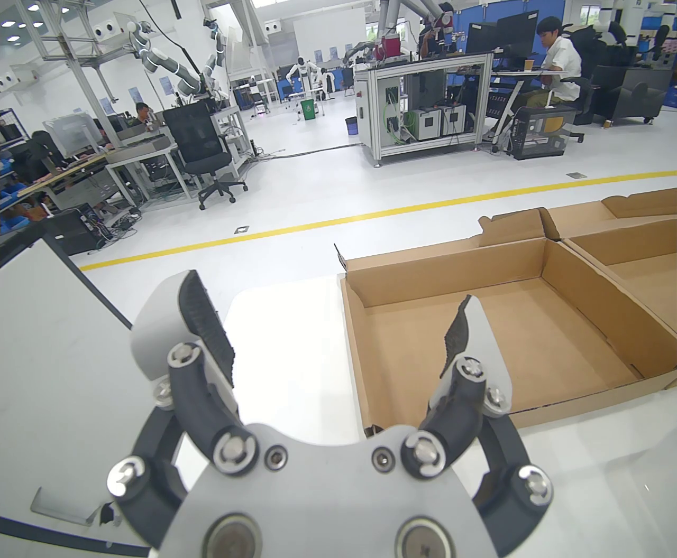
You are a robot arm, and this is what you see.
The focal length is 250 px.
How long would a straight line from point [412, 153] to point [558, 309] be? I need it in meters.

3.160 m

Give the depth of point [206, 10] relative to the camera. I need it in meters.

3.172 m

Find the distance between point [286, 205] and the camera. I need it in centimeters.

253.7 cm

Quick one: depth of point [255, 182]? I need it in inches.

126.7 in

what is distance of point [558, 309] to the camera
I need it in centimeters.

33.7 cm

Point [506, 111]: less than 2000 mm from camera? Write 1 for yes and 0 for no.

0

